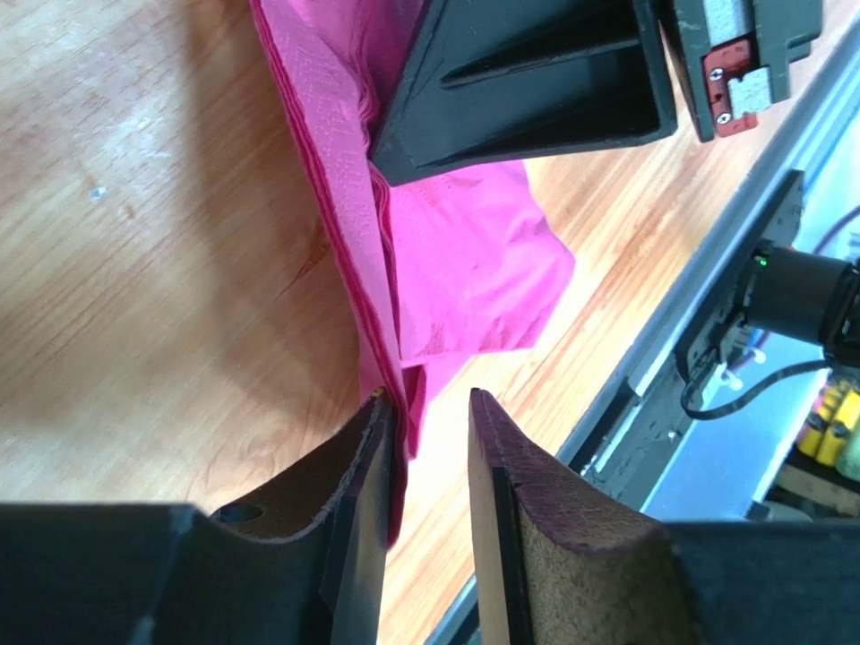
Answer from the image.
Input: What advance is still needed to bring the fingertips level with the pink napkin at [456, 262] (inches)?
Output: 2.4
